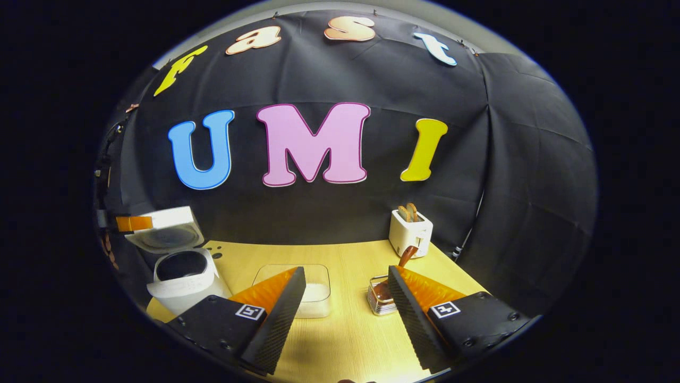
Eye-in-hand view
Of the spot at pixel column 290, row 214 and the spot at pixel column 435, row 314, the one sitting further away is the spot at pixel column 290, row 214.
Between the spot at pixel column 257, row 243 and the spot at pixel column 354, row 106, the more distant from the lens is the spot at pixel column 257, row 243.
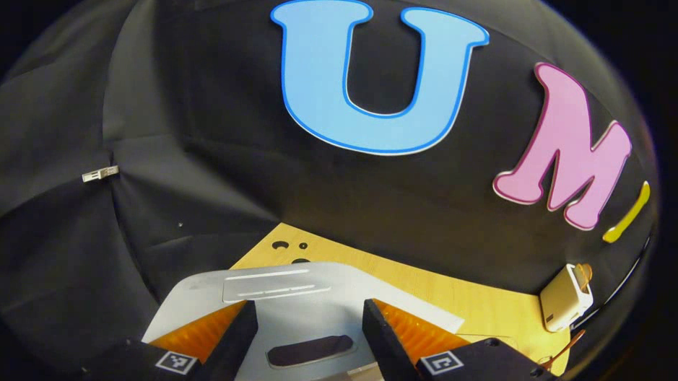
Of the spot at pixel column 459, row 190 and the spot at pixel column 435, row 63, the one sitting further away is the spot at pixel column 459, row 190.
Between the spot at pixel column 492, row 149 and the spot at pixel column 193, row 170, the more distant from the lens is the spot at pixel column 193, row 170.
